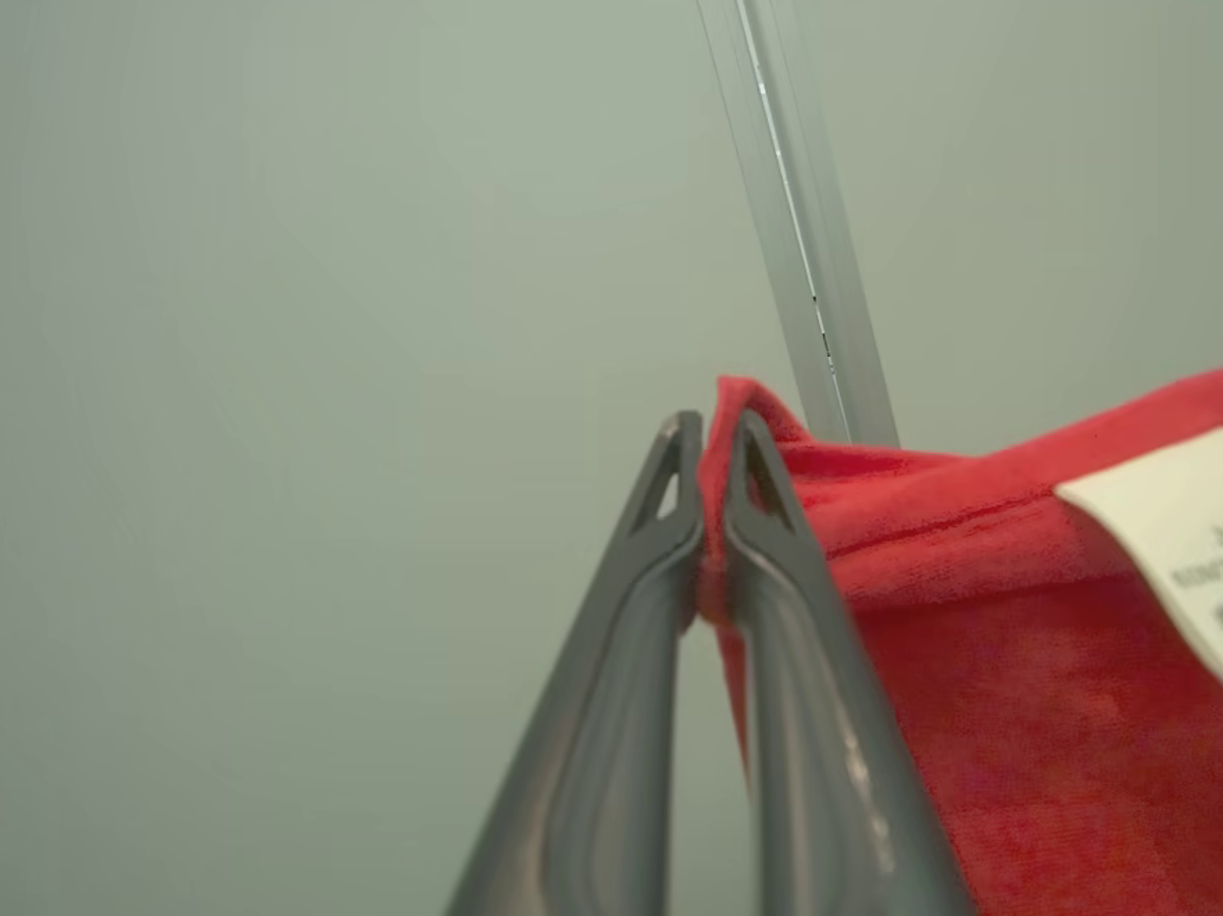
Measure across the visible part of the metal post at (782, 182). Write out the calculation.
True size ≈ 6.6 cm
Edge pixels: (746, 191), (834, 170)
Apparent size = √((834 - 746)² + (191 - 170)²) = 90 px
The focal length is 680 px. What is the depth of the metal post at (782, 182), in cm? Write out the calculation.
Distance from the camera = focal length × true size / apparent size = 680 × 6.6 / 90 = 49.9 cm
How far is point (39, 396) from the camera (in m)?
0.435
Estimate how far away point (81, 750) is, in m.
0.455
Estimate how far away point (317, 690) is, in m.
0.477
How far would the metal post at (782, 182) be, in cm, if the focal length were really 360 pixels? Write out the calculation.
Distance from the camera = focal length × true size / apparent size = 360 × 6.6 / 90 = 26.4 cm
